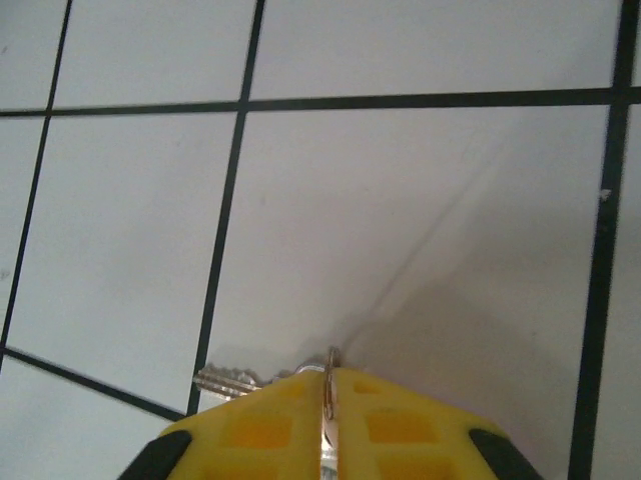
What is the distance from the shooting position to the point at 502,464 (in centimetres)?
5.5

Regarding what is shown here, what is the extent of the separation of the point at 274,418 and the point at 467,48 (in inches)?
3.84

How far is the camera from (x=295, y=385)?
8.1cm

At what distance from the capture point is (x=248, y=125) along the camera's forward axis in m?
0.12

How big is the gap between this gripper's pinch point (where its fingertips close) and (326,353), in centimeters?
1.3

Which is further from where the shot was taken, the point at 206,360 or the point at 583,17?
the point at 206,360

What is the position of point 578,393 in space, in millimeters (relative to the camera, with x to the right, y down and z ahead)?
(54, 32, 83)

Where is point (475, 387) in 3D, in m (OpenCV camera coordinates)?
(0.036, 0.033, 0.091)

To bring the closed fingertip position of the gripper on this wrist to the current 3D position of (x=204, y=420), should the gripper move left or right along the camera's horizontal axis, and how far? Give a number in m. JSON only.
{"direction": "left", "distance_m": 0.022}

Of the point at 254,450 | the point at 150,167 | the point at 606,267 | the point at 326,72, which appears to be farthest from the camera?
the point at 150,167

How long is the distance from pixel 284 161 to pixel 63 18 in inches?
5.30

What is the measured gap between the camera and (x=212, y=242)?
124 mm

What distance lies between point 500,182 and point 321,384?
6.2 centimetres

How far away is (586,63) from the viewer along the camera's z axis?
3.51 inches

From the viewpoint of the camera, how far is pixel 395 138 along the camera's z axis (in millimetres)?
105

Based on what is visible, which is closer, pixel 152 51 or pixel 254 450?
pixel 254 450

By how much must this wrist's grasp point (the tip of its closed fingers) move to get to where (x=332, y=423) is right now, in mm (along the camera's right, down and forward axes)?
(1, 9, 2)

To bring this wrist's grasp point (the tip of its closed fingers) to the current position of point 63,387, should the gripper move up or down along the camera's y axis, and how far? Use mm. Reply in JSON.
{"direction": "down", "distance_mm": 18}

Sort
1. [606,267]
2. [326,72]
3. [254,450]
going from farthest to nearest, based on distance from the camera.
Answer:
[326,72] → [606,267] → [254,450]

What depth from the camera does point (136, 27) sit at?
14.9 centimetres

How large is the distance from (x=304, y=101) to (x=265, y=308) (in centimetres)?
6.2

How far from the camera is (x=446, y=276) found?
0.313 feet

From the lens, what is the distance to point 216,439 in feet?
0.20

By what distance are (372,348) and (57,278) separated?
126 millimetres

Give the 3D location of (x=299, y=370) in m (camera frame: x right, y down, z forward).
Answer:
(-0.005, 0.034, 0.107)

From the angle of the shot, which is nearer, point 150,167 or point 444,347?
point 444,347
